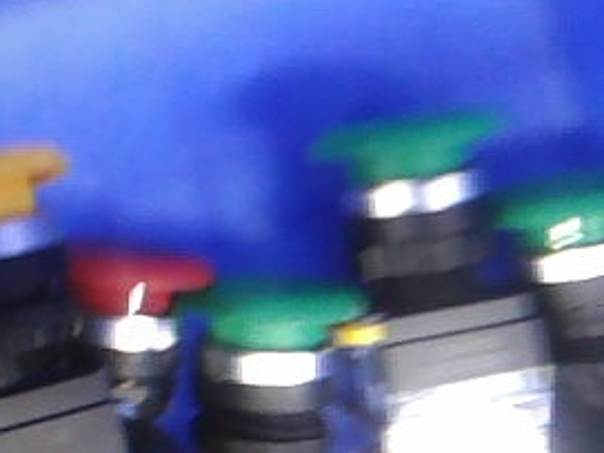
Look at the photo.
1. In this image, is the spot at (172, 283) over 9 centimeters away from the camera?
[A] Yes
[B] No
[A] Yes
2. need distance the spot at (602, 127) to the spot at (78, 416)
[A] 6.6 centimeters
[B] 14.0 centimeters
[B] 14.0 centimeters
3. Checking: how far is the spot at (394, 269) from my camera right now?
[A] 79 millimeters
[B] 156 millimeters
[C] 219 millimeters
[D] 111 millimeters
[C] 219 millimeters
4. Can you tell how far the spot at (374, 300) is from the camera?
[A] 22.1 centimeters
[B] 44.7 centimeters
[A] 22.1 centimeters
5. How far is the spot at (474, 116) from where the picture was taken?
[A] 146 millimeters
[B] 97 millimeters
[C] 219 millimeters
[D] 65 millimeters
[C] 219 millimeters
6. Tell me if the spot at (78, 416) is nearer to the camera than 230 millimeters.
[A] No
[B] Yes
[B] Yes
